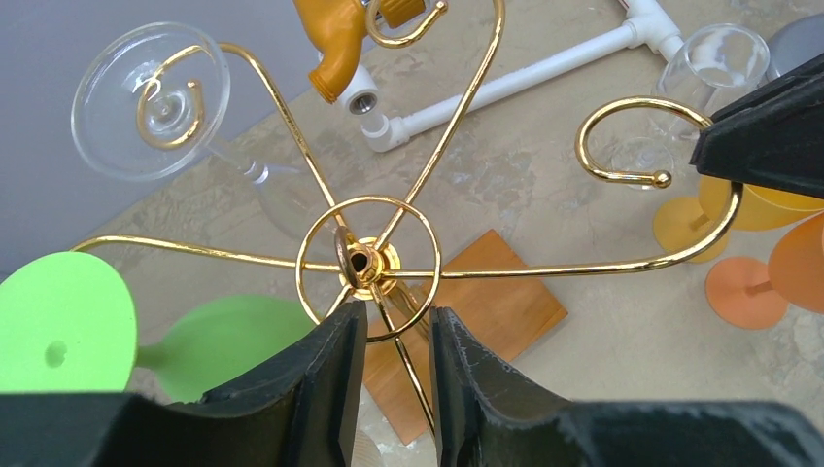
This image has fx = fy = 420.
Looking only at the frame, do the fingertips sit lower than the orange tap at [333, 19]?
Yep.
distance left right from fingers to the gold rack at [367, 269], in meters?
Looks like 0.010 m left.
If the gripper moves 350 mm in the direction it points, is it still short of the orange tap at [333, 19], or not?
Nope.
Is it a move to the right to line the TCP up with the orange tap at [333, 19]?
Nope.
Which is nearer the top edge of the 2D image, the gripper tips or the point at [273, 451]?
The gripper tips are closer to the top edge than the point at [273, 451].
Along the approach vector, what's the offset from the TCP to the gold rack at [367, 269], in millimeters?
Roughly 11 mm.
